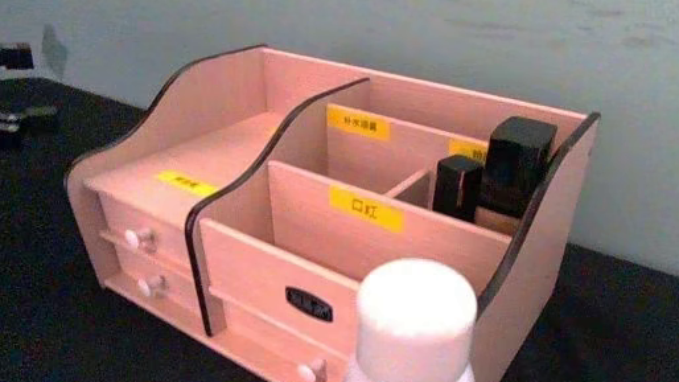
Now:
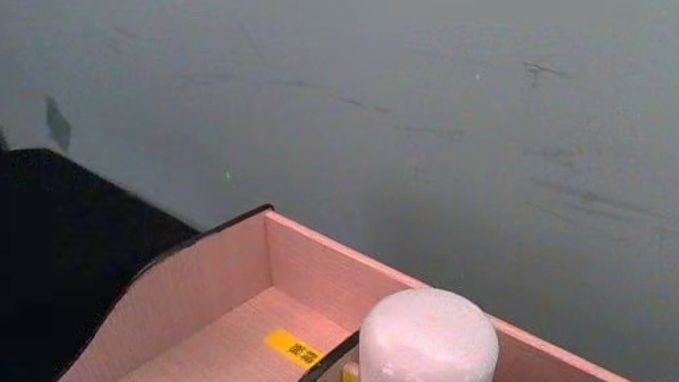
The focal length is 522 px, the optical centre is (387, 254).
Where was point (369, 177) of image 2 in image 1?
[333, 43]
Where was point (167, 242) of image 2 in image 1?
hidden
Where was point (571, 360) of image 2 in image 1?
[465, 93]
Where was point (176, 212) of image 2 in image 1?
hidden
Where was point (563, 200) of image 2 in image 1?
[466, 32]
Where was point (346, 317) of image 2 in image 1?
hidden
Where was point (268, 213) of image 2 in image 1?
[264, 49]
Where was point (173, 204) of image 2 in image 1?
hidden
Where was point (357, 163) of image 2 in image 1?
[323, 33]
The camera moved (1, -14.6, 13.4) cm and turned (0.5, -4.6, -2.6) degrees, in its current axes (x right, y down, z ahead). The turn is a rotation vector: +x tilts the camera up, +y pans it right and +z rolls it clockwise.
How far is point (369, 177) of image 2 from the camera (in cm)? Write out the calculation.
In image 1: (333, 43)
Lens distortion: small
Without the rotation = (333, 43) rotated by (-0.5, 4.6, 2.6) degrees = (385, 48)
Disparity in y = 48 - 177 = -129 px
Pixels from centre = 48 - 254 = -206 px
Depth = (focal length * move down - pixels from centre * move ahead) / disparity = (522 * (-14.6) - (-206) * 13.4) / (-129) = (-7621.2 - (-2760.4)) / (-129) = -4860.8 / (-129) = 37.7 cm
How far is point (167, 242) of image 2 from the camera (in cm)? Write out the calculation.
In image 1: hidden, so can't triangulate
Estimated depth: about 52.6 cm
